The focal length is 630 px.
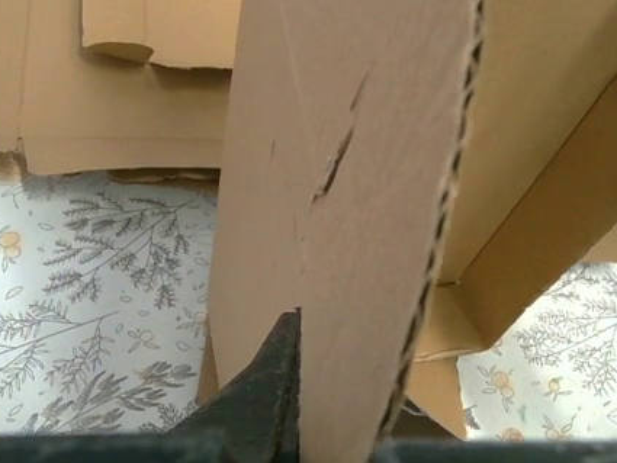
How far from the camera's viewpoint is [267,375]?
3.94 inches

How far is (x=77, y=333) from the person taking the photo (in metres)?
0.394

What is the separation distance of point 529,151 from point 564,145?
0.020 meters

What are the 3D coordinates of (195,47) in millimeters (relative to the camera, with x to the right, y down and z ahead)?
(-91, -150, 515)

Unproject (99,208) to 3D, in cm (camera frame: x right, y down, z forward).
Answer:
(-14.6, -1.6, 44.2)

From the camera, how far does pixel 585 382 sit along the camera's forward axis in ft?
1.473

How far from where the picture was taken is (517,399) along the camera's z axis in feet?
1.414

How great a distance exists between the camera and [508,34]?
11.32 inches

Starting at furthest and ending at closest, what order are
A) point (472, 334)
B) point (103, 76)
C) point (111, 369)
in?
point (103, 76) → point (472, 334) → point (111, 369)

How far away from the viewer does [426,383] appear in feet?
1.371

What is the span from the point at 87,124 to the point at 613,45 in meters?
0.345

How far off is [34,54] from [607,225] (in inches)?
16.32

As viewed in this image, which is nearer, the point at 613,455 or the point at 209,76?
the point at 613,455

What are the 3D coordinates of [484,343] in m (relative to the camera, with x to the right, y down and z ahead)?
(0.123, 0.078, 0.429)

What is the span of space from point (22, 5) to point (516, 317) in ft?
1.441

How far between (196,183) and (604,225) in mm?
280

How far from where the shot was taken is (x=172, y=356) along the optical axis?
0.399 meters

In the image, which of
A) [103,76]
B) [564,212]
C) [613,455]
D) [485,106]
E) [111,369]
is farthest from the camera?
[103,76]

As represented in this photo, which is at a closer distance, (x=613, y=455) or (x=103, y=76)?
(x=613, y=455)

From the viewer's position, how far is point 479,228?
1.314 ft

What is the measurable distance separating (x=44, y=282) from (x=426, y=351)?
25.6 centimetres

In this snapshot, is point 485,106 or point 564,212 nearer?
point 485,106

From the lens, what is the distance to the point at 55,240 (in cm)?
42.3
